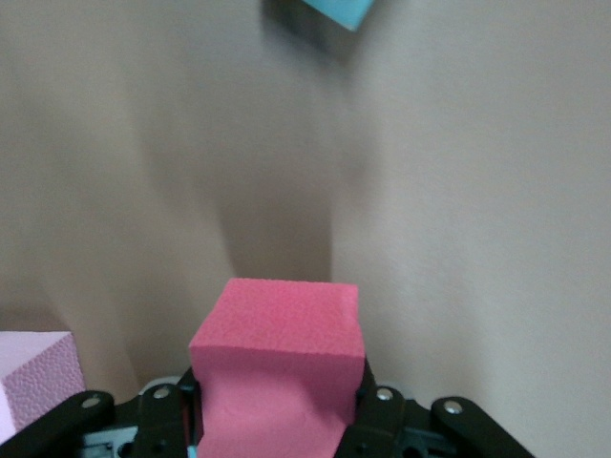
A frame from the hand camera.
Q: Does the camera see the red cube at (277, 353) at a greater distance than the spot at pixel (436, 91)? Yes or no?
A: no
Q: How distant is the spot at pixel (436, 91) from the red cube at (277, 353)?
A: 172 mm
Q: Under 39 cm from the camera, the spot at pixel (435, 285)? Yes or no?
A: yes
